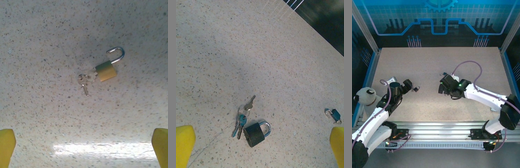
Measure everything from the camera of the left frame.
**Estimate depth: point (151, 90).
A) 4.9 cm B) 9.7 cm C) 2.4 cm D) 19.4 cm**
D)

**what is distance of the speckled table at (39, 35) to the camera
A) 12.1 cm B) 23.1 cm**
B)

**What's the camera's distance to point (84, 121)?
A) 21.5 cm B) 5.9 cm C) 11.2 cm**
A)

**Depth estimate for the brass padlock at (106, 71), please.
A) 9.0 cm B) 19.6 cm**
B)

**Depth to point (43, 97), please.
A) 107.1 cm B) 49.6 cm C) 23.0 cm**
C)

**distance camera point (160, 65)
A) 9.4 cm B) 19.2 cm C) 39.2 cm**
B)

**Estimate how far from the lens point (118, 158) is.
A) 20.3 cm B) 41.5 cm**
A)

**What's the distance to point (108, 102) from the camera position?
A) 54.0 cm B) 20.7 cm C) 33.4 cm**
B)

